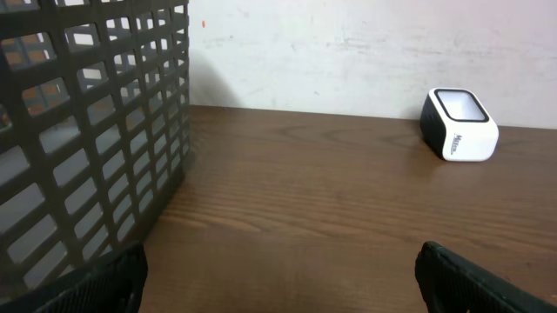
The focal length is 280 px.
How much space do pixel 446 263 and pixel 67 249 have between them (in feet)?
0.692

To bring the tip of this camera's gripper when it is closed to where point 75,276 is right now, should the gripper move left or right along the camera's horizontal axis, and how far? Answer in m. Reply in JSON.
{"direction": "left", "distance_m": 0.048}

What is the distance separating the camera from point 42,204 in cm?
15.3

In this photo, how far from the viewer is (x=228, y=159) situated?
44.6 cm

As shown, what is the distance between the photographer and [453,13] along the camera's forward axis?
0.492m

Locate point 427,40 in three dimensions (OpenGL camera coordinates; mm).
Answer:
(272, 216, -517)

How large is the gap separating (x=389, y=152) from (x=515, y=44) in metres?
0.316

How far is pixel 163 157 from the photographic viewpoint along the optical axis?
0.997 feet

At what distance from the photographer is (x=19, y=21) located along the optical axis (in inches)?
4.84

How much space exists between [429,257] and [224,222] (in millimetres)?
275

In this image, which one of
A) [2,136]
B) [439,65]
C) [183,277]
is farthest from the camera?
[439,65]

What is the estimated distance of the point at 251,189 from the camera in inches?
15.26

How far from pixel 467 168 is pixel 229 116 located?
0.440 meters

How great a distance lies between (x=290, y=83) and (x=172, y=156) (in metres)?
0.322

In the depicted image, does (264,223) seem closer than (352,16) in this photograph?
Yes

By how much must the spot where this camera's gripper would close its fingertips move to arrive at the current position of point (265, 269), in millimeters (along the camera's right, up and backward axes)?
(-14, -78, -188)

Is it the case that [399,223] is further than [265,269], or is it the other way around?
[399,223]

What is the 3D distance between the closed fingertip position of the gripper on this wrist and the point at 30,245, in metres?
0.146

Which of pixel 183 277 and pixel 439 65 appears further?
pixel 439 65

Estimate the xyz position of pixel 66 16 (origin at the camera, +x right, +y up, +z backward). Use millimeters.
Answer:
(-112, 74, -146)

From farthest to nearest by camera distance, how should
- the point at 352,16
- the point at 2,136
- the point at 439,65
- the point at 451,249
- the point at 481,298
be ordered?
the point at 439,65
the point at 352,16
the point at 451,249
the point at 2,136
the point at 481,298

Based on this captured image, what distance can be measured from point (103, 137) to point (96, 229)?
0.069 m

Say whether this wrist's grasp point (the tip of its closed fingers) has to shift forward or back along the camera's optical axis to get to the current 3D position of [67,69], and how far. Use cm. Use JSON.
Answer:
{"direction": "forward", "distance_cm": 5.8}

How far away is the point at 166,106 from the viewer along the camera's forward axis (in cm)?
29.1

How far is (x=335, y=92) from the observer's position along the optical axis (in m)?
0.583

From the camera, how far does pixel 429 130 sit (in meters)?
0.507

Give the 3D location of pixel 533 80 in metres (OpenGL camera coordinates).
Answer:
(0.494, 0.150, -0.545)
